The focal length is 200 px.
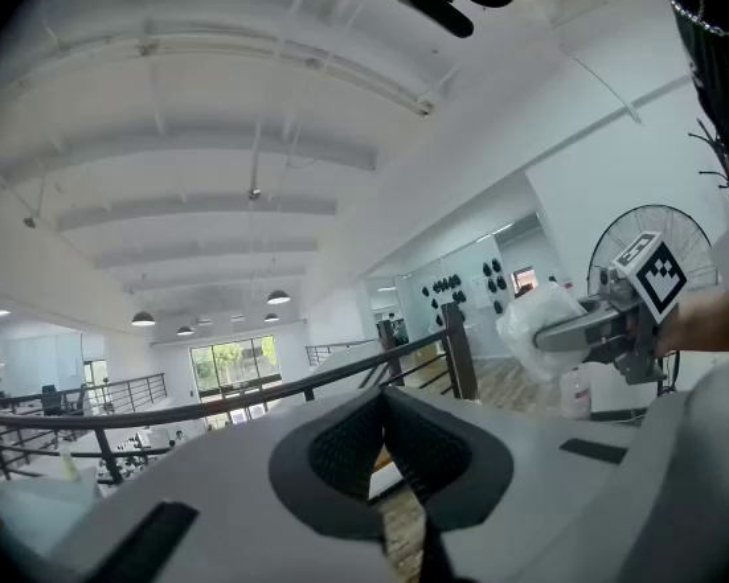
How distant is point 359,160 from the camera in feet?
8.730

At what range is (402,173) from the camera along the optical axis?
2454mm

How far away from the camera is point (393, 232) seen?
2.742 m

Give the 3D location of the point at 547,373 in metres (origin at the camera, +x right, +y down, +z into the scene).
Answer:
(0.218, 0.100, 0.175)

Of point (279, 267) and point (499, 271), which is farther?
point (279, 267)

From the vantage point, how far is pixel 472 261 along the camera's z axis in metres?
3.603

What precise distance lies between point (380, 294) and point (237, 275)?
409.1 cm

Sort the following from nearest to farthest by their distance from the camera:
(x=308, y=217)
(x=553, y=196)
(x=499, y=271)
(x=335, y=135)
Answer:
1. (x=553, y=196)
2. (x=335, y=135)
3. (x=499, y=271)
4. (x=308, y=217)

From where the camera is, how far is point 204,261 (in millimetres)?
4208

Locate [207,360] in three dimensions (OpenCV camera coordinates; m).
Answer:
(-5.616, 2.426, 5.961)

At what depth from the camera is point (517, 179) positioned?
143.6cm

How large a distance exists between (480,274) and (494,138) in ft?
8.616

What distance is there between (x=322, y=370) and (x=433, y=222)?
2.347 metres

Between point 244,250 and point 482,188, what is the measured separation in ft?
15.838

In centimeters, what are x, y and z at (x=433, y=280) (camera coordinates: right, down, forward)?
(161.2, -25.0, 450.6)

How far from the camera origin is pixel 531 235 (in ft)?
15.061

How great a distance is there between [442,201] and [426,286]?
2.886 meters

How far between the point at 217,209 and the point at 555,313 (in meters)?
4.079

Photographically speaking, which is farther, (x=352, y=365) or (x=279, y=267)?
(x=279, y=267)

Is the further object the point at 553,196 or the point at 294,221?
the point at 294,221

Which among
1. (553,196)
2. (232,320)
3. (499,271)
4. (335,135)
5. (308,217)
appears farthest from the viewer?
(232,320)

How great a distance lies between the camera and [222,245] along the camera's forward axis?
407.2 cm

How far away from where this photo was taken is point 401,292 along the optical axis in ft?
16.504
